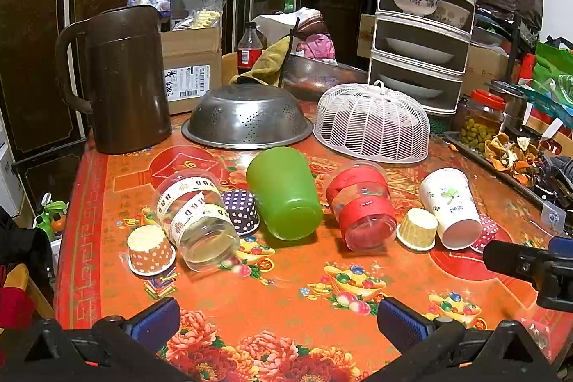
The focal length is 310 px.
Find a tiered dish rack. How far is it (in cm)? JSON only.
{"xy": [422, 24], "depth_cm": 47.1}
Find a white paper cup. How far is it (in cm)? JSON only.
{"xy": [451, 207], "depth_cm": 29.7}
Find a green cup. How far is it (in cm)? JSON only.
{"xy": [284, 193], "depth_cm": 28.9}
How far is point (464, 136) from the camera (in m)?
0.557
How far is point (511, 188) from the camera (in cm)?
46.7
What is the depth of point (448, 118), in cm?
60.9
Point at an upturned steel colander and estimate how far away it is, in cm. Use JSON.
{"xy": [247, 117], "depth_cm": 49.0}
